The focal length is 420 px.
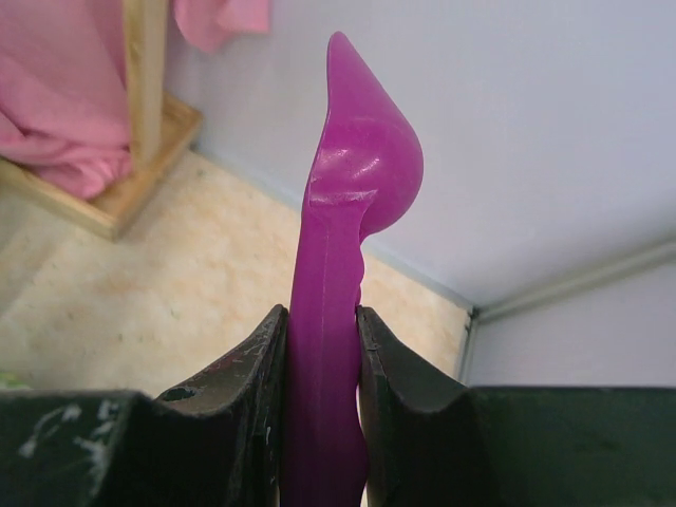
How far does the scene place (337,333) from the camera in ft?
0.40

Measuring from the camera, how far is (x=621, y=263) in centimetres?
57.0

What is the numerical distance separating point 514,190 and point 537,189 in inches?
1.10

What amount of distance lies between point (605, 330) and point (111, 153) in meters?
0.73

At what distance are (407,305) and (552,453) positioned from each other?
71.7 centimetres

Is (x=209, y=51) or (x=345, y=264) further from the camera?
(x=209, y=51)

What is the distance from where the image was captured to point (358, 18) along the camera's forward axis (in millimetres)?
452

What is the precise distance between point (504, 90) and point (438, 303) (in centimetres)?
41.1

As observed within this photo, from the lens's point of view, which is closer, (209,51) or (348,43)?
(348,43)

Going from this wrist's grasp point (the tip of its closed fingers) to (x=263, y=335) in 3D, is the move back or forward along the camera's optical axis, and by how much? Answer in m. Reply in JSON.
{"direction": "back", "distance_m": 0.039}

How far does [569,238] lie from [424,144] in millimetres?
257

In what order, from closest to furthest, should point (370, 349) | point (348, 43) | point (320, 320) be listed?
point (370, 349)
point (320, 320)
point (348, 43)

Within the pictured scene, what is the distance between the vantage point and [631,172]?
1.584 ft

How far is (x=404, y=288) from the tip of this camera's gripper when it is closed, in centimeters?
61.2

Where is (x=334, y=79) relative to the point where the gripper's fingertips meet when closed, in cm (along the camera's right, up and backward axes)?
(0.2, 9.2, -1.8)

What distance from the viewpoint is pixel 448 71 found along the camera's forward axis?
463 millimetres

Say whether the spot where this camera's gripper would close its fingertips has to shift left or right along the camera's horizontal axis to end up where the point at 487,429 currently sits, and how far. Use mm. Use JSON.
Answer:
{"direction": "right", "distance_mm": 17}

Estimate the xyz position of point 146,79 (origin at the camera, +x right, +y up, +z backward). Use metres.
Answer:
(-0.203, 0.188, -0.434)

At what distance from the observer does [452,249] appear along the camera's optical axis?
70.8 centimetres

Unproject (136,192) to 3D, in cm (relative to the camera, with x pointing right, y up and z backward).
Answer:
(-27.6, 8.8, -56.5)

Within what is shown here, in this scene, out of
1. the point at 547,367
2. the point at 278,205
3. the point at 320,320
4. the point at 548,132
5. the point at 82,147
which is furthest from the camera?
the point at 278,205

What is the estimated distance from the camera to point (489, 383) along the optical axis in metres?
0.71

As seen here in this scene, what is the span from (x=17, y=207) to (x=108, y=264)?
0.448 ft

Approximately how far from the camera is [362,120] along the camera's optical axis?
15.5 centimetres

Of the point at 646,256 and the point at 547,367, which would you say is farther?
the point at 547,367

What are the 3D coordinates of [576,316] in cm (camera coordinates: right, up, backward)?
(35.7, -8.9, -61.4)

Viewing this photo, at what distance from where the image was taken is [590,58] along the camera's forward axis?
40.3cm
